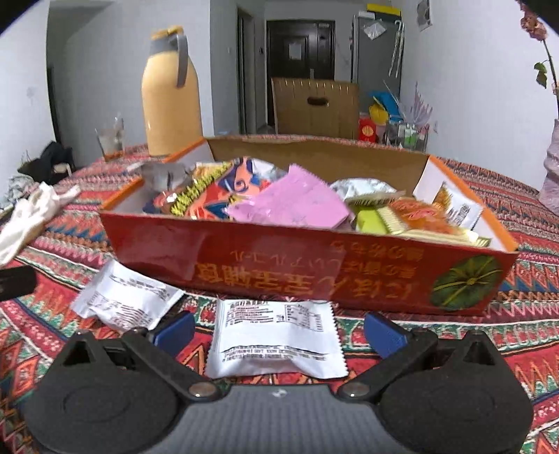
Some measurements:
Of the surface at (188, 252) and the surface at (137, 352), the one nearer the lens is the surface at (137, 352).
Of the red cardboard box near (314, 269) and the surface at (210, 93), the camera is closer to the red cardboard box near (314, 269).
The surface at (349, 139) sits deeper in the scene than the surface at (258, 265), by 91.0cm.
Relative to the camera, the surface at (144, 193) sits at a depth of 22.2cm.
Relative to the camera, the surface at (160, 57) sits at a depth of 40.5cm.
